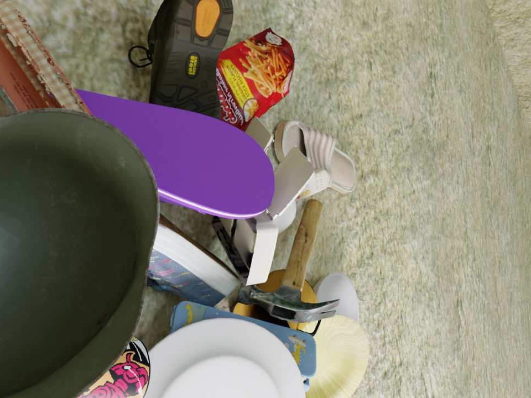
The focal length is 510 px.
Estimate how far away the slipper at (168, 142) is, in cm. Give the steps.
Edges: (87, 108), (271, 162)
Actual span parallel to the image plane: about 22.3 cm
Span in pixels = sqrt((271 - 87)^2 + (162 - 108)^2) = 192 px
Depth = focal length * actual span / span in pixels = 510 * 22.3 / 192 = 59.2 cm
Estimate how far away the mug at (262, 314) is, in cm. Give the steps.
Edges: (234, 305), (307, 324)
Actual span parallel to the image plane: about 11.2 cm
Span in pixels = sqrt((307 - 234)^2 + (324 - 305)^2) = 75 px
Depth = focal length * actual span / span in pixels = 510 * 11.2 / 75 = 76.2 cm
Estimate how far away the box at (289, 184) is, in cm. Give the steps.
Edges: (299, 149), (242, 281)
Actual span parallel to the image plane: about 18.7 cm
Span in pixels = sqrt((299 - 242)^2 + (281 - 149)^2) = 144 px
Depth = focal length * actual span / span in pixels = 510 * 18.7 / 144 = 66.2 cm
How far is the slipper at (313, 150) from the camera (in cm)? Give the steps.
Edges: (274, 133), (356, 174)
Actual span parallel to the image plane: about 17.4 cm
Span in pixels = sqrt((356 - 274)^2 + (174 - 133)^2) = 92 px
Depth = focal length * actual span / span in pixels = 510 * 17.4 / 92 = 96.5 cm
